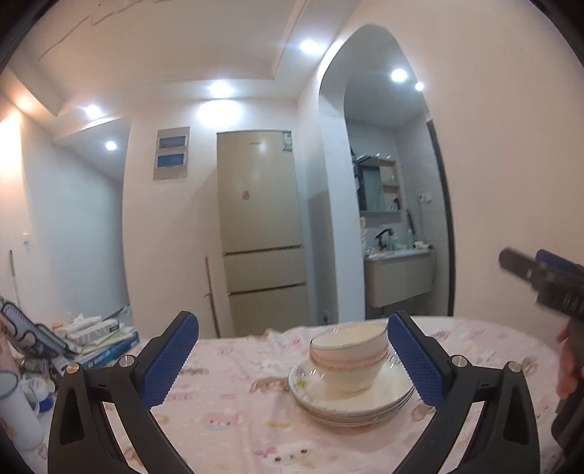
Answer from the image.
In this photo, of the spot at (x=171, y=212) and the spot at (x=378, y=332), the one closer to the camera is the spot at (x=378, y=332).
Between the spot at (x=319, y=119) and the spot at (x=353, y=99), the one more in the foreground is the spot at (x=319, y=119).
By my estimate, the spot at (x=391, y=198) is 2.27 m from the camera.
Seen from the camera, the spot at (x=148, y=186) lies at a depth of 1.65 m.
The spot at (x=114, y=272) sits 2.91 m from the camera.
